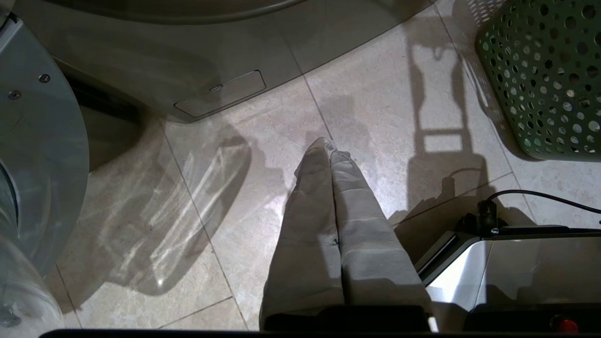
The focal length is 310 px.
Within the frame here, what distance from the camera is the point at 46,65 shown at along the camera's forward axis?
0.229m

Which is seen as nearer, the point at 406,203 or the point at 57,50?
the point at 57,50

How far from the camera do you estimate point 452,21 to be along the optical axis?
2.279 ft

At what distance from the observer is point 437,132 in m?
0.687

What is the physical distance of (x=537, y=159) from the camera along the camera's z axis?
2.236ft

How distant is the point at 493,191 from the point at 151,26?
2.362 ft

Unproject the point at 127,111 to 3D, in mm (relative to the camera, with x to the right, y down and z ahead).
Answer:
(-357, -126, 625)

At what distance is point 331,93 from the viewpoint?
69.3 cm

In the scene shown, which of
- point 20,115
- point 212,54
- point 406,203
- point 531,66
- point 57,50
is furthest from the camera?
point 406,203

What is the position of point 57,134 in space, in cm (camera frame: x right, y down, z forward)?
(-21.7, -3.4, 27.1)

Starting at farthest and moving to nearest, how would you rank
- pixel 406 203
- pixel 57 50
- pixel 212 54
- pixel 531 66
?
1. pixel 406 203
2. pixel 531 66
3. pixel 212 54
4. pixel 57 50

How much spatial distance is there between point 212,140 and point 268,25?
330 millimetres

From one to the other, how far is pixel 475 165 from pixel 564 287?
0.318 m

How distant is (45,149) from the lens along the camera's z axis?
0.265 m

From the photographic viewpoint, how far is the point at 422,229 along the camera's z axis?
68.2 cm

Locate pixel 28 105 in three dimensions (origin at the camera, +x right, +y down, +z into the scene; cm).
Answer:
(-20.9, -5.1, 23.3)

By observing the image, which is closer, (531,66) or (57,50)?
(57,50)

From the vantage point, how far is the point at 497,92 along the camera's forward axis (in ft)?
2.176

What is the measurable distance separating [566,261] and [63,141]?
24.62 inches

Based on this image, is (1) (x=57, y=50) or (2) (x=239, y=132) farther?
(2) (x=239, y=132)

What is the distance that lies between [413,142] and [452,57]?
215 mm

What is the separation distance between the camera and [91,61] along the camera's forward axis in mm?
353

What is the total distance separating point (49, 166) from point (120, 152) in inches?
17.22
